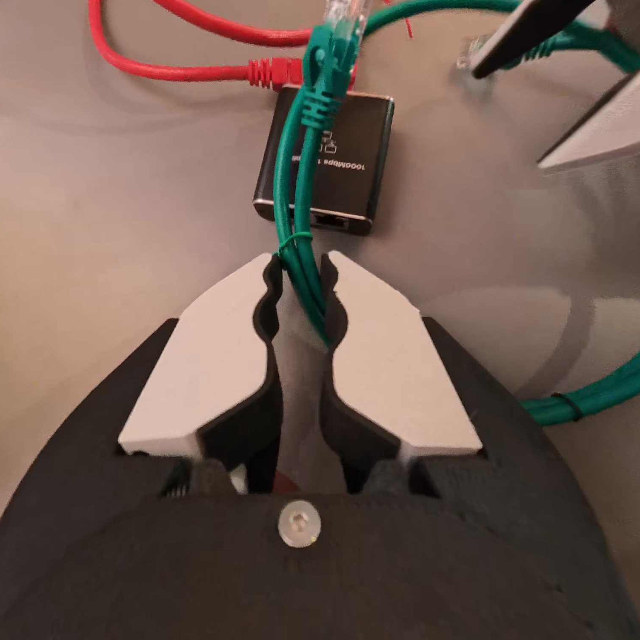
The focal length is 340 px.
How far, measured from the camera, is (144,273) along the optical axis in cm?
16.0

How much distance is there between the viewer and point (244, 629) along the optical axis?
0.044m

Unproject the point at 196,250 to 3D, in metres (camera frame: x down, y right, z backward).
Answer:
(-0.035, -0.060, -0.161)

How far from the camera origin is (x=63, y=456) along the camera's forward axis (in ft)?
0.202

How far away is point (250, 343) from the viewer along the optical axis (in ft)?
0.279

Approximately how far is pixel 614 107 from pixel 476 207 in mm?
76

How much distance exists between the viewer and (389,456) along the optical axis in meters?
0.068

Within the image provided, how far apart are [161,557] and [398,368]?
5.5 centimetres

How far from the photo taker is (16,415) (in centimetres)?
15.6

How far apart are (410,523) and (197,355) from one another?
0.055 meters

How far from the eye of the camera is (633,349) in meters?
0.151

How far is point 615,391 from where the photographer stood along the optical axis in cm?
12.7

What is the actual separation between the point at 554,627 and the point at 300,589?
0.098 feet

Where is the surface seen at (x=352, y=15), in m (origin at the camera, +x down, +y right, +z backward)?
(-0.090, 0.009, -0.092)

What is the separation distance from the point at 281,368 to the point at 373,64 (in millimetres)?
160

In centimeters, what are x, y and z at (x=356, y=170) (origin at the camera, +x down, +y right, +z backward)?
(-6.4, 1.5, -13.9)

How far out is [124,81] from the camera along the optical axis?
0.557 feet

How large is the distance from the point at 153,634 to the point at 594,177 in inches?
8.31
